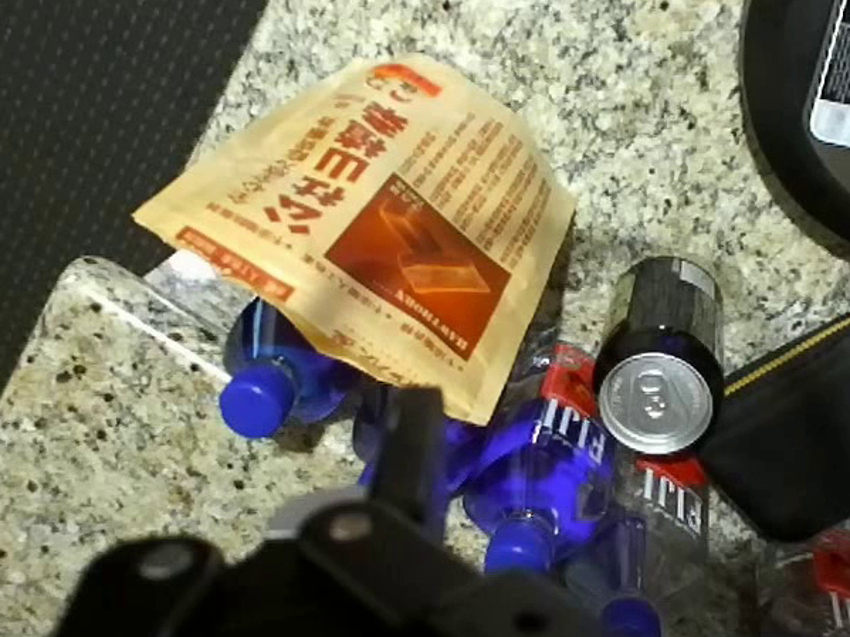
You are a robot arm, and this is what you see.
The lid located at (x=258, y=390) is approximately 3.1 cm in width.
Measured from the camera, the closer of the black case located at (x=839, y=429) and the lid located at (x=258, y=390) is the lid.
